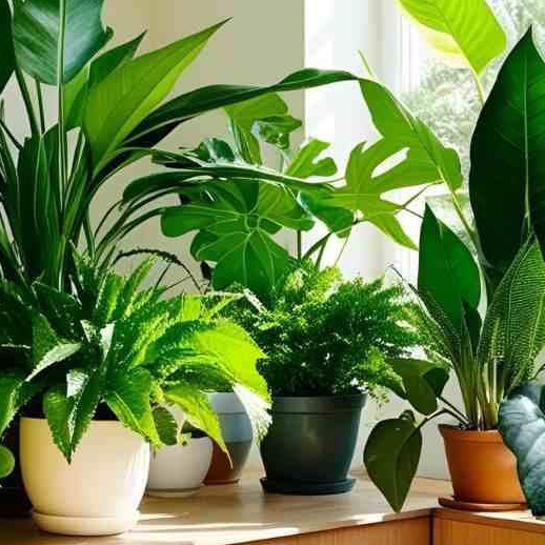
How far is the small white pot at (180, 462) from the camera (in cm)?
211.7
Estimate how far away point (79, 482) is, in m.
1.722
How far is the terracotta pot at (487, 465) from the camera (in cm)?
194.2
